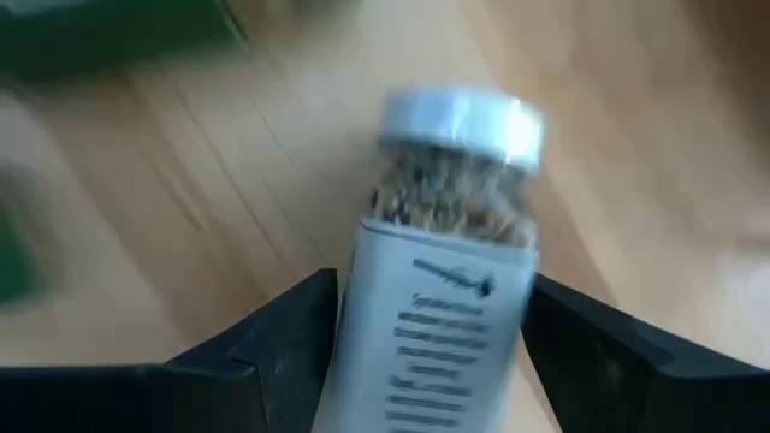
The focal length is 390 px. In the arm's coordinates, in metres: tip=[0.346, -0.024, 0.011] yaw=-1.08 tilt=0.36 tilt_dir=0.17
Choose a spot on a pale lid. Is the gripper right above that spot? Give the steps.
Pale lid: pixel (479, 122)
Where the gripper would land: (430, 285)
Error right in the picture ≈ 0.007 m
Error up in the picture ≈ 0.041 m
Picture right, in the arm's axes = (cos(yaw), sin(yaw)) = (cos(-1.08), sin(-1.08)) = (0.471, -0.882)
Picture up, in the arm's axes = (-sin(yaw), cos(yaw)) = (0.882, 0.471)
Move = error right × picture right + error up × picture up = 0.007 × (0.471, -0.882) + 0.041 × (0.882, 0.471) = (0.039, 0.013) m
Goal = tip + move = (0.346, -0.024) + (0.039, 0.013) = (0.385, -0.011) m
Length of the move = √(0.039² + 0.013²) = 0.041 m
Lined up (within 0.02 m)? 0.041 ≥ 0.02, so no
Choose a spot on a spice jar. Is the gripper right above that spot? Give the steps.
Spice jar: pixel (445, 256)
Where the gripper would land: (430, 285)
Error right in the picture ≈ -0.002 m
Error up in the picture ≈ 0.011 m
Picture right, in the arm's axes = (cos(yaw), sin(yaw)) = (cos(-1.08), sin(-1.08)) = (0.471, -0.882)
Picture up, in the arm's axes = (-sin(yaw), cos(yaw)) = (0.882, 0.471)
Move = error right × picture right + error up × picture up = -0.002 × (0.471, -0.882) + 0.011 × (0.882, 0.471) = (0.009, 0.007) m
Goal = tip + move = (0.346, -0.024) + (0.009, 0.007) = (0.355, -0.017) m
Length of the move = √(0.009² + 0.007²) = 0.011 m
Lined up (within 0.02 m)? 0.011 < 0.02, so yes
